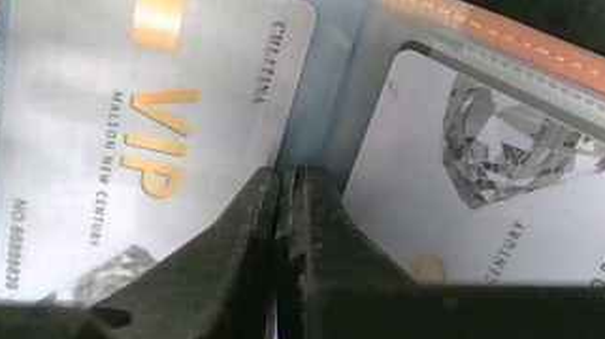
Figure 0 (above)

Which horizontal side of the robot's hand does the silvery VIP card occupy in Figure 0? Right
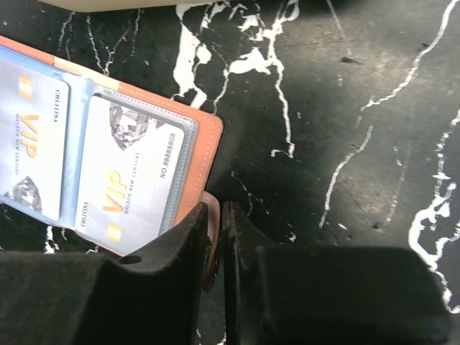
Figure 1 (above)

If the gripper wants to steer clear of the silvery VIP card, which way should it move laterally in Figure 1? Right
